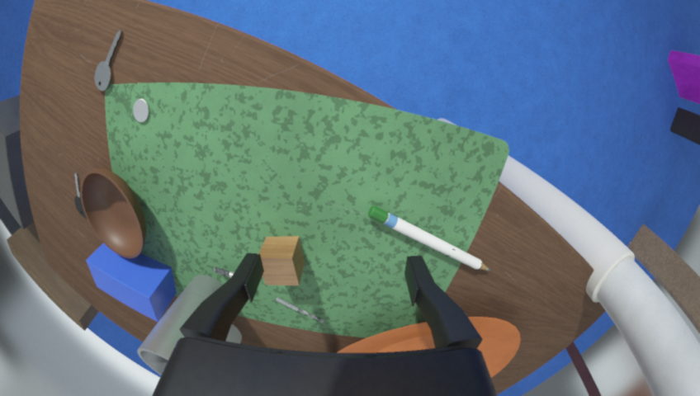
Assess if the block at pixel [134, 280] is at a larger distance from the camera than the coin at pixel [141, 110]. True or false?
true
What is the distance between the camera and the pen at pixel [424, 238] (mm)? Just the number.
188
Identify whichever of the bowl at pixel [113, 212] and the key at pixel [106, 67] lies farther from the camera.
bowl
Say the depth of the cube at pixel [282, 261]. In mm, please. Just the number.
176
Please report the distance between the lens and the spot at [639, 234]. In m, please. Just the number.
1.235
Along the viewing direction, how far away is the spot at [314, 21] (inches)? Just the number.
32.6
